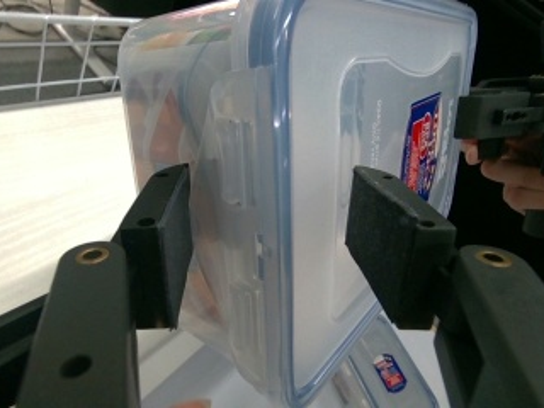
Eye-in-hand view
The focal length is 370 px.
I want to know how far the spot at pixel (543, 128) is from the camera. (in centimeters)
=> 21.7cm.
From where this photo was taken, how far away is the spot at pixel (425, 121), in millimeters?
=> 210mm.
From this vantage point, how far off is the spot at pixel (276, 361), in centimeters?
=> 12.3cm.
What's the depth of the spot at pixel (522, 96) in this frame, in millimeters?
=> 215mm.
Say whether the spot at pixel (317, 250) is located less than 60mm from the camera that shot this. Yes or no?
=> No.
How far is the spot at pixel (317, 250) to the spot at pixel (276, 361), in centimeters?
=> 4.0cm.
